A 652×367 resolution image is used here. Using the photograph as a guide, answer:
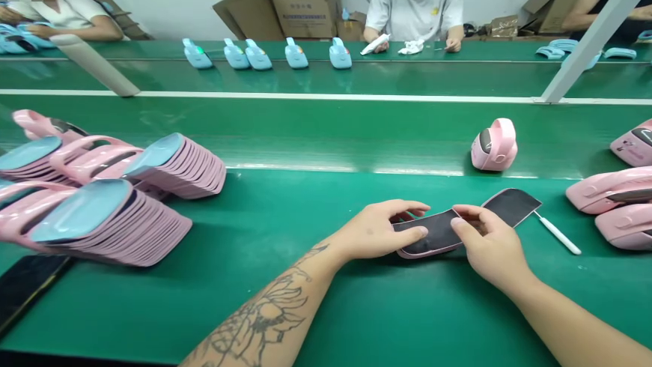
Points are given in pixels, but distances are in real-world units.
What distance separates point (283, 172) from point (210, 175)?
126 millimetres

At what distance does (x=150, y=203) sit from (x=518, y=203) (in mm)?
572

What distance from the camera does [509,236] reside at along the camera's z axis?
245 millimetres

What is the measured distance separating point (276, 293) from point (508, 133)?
470mm

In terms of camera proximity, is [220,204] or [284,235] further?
[220,204]

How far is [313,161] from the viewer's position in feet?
1.84

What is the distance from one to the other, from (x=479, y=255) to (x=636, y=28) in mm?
1610

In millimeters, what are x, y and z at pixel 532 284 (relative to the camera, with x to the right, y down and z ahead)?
(224, 149, 212)

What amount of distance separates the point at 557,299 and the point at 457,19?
1.47 metres

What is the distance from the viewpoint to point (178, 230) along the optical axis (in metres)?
0.45

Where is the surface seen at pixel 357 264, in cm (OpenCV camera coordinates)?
(5.0, 16.3, 35.7)

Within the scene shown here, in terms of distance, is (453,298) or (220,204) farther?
(220,204)

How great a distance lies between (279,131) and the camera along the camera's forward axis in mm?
687

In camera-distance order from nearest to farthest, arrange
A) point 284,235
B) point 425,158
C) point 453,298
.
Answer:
point 453,298 < point 284,235 < point 425,158

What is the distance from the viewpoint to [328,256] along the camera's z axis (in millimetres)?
286

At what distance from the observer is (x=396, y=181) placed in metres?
0.45

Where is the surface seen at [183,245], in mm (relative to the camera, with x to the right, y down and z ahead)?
(-222, 134, 454)

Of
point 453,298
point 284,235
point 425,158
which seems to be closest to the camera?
point 453,298

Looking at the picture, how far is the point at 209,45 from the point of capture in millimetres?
1618

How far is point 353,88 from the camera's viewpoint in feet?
3.22

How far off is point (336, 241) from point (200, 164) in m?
0.33

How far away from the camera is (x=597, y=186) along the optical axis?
0.27 meters

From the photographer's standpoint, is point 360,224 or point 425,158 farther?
point 425,158
